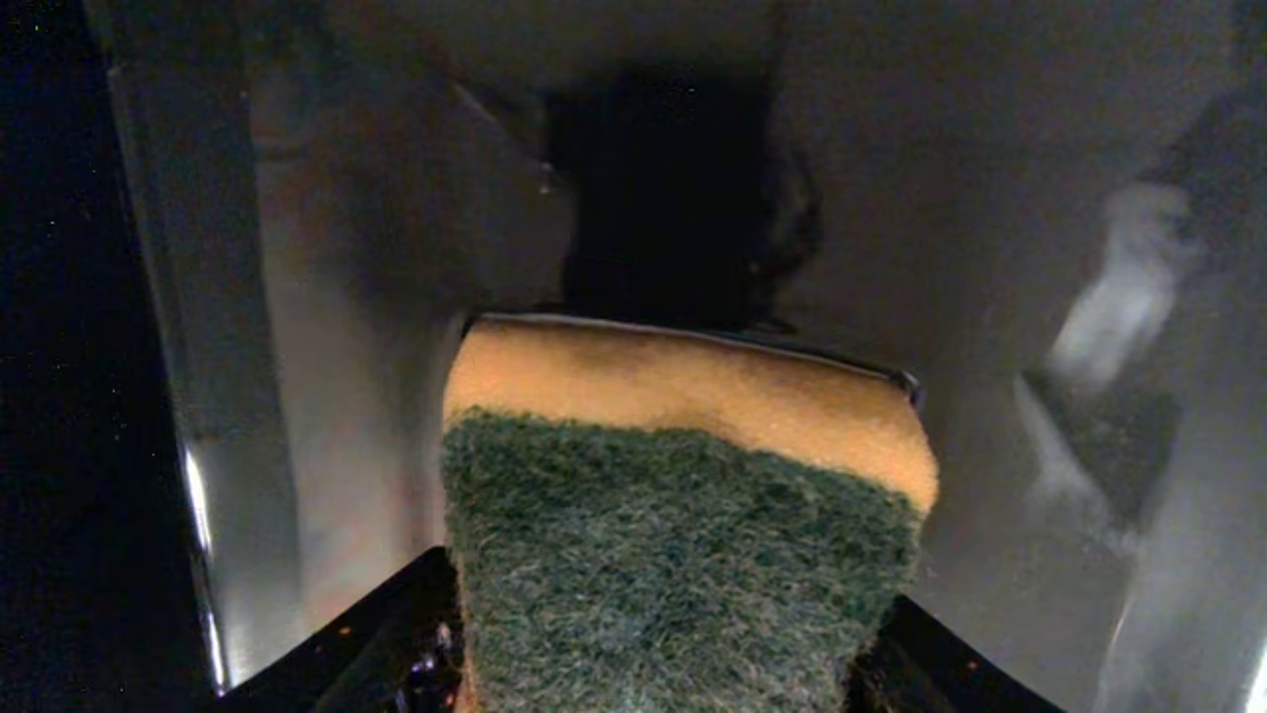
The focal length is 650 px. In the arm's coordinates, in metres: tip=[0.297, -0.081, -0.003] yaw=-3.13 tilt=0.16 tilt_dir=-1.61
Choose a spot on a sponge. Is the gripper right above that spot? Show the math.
Sponge: at (674, 498)
Going straight down, the gripper lands at: (632, 584)
Offset right in the picture: about 0.004 m
Offset up in the picture: about 0.026 m
Picture right, in the arm's axes = (cos(yaw), sin(yaw)) = (cos(-3.13), sin(-3.13)) = (-1.000, -0.012)
Picture up, in the arm's axes = (-sin(yaw), cos(yaw)) = (0.012, -1.000)
Move = offset right * picture right + offset up * picture up = 0.004 * (-1.000, -0.012) + 0.026 * (0.012, -1.000) = (-0.004, -0.026) m
Goal = tip + move = (0.297, -0.081) + (-0.004, -0.026) = (0.293, -0.107) m
Length of the move = sqrt((-0.004)^2 + (-0.026)^2) = 0.026 m
Lined up (within 0.02 m)? 0.026 >= 0.02, so no
